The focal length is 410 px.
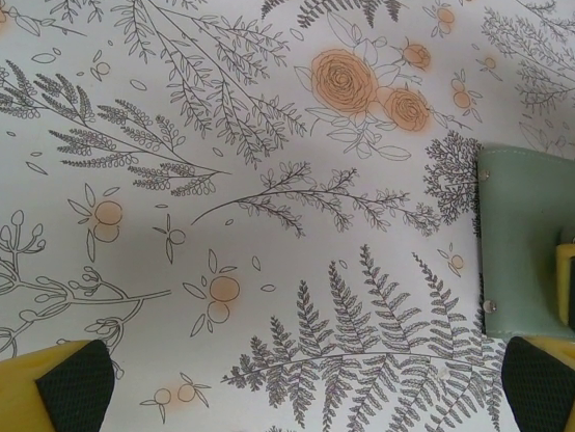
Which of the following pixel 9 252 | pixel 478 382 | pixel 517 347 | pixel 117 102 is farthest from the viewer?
pixel 478 382

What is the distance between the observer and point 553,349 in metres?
0.08

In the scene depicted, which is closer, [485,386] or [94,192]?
[94,192]

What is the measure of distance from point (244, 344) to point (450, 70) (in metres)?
0.20

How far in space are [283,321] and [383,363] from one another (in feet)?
0.17

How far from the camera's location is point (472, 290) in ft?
0.70

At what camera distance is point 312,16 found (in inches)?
8.90

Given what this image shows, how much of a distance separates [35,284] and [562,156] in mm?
305

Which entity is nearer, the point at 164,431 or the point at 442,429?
the point at 164,431

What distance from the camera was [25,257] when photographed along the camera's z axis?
157 mm

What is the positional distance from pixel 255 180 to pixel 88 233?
0.07 meters

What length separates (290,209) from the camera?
19.4 cm

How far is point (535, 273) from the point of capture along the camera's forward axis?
210 mm

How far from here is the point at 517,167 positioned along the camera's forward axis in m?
0.22

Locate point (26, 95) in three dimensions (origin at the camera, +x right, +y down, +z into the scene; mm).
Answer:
(-110, -51, 171)

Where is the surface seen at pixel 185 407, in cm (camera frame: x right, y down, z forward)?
(-4.0, 7.6, 16.1)

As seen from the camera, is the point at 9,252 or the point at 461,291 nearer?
the point at 9,252

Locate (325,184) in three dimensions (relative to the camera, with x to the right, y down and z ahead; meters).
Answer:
(0.019, -0.016, 0.203)

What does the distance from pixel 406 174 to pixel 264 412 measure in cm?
13.8

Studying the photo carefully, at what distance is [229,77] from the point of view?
0.20 meters

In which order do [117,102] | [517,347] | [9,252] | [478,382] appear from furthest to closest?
1. [478,382]
2. [117,102]
3. [9,252]
4. [517,347]

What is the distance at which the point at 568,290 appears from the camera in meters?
0.19

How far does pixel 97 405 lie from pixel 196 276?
3.35 inches
